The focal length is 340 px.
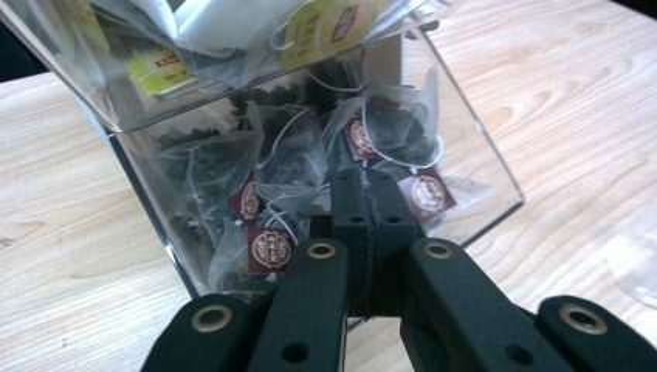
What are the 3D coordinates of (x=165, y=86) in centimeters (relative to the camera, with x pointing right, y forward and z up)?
(-4.4, 9.1, 2.7)

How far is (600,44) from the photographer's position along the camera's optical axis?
0.360m

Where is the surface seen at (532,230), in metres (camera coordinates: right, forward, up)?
(0.134, 0.220, -0.029)

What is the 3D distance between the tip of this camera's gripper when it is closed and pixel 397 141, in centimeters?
5.3

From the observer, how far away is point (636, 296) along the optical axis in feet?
0.632

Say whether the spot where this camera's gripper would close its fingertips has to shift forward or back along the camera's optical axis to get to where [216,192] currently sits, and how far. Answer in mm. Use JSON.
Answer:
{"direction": "forward", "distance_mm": 20}

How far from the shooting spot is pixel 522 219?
0.225m

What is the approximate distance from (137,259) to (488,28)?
41.6 centimetres

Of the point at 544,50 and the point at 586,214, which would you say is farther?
the point at 544,50

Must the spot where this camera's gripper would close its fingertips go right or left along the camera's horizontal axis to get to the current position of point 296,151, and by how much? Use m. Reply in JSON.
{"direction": "left", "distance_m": 0.023}

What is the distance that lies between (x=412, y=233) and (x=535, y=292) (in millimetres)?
159

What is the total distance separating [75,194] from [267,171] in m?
0.187

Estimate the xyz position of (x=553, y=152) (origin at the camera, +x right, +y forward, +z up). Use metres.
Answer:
(0.177, 0.262, 0.026)

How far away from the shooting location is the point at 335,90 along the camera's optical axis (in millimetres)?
159

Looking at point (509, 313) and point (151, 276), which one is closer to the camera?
point (509, 313)

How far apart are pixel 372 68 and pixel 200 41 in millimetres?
106

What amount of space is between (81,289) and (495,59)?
0.398 m

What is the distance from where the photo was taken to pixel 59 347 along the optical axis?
0.579ft

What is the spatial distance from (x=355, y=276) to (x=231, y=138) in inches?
3.24

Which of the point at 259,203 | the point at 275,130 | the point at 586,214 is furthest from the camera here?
the point at 586,214

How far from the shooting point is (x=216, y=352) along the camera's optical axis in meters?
0.049

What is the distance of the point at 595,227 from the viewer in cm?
22.1

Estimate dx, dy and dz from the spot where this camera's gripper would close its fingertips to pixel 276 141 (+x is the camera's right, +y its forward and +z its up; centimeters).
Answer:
(-3.2, 2.9, 2.6)

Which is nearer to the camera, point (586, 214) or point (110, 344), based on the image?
point (110, 344)

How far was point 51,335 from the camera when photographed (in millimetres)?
180

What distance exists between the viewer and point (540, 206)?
23.1 centimetres

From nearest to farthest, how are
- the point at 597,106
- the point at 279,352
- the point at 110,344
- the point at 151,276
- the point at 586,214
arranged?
the point at 279,352, the point at 110,344, the point at 151,276, the point at 586,214, the point at 597,106
